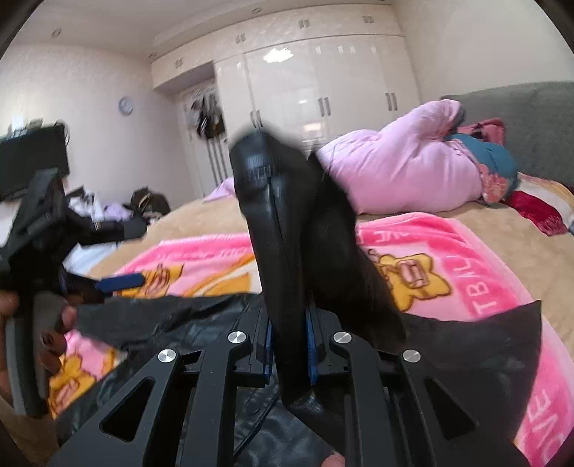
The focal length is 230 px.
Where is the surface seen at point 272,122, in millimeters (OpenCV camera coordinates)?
(-175, -1300, 2445)

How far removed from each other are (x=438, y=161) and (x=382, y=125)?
2028 millimetres

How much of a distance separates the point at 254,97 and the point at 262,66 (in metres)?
0.430

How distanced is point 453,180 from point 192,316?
85.3 cm

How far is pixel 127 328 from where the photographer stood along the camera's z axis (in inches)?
14.16

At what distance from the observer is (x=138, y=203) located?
81.55 inches

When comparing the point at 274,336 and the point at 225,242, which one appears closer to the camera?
the point at 274,336

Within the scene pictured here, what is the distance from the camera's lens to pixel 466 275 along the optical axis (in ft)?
1.109

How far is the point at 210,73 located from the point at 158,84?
30.66 inches

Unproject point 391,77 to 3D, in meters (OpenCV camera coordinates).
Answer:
(1.222, -1.839, 2.003)

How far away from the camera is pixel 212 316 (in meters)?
0.376

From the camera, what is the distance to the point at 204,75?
2557 mm

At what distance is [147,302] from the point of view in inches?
17.66

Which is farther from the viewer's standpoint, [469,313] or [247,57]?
[247,57]

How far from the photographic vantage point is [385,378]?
6.1 centimetres

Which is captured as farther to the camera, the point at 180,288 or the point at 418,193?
the point at 418,193

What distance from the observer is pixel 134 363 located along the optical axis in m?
0.274

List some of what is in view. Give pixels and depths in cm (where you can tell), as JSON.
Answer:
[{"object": "grey headboard", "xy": [543, 119]}, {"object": "glossy white wardrobe", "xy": [320, 86], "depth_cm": 219.8}, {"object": "wardrobe alcove", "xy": [207, 119], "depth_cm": 294.4}, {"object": "lilac quilt", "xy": [402, 168], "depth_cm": 61.7}]
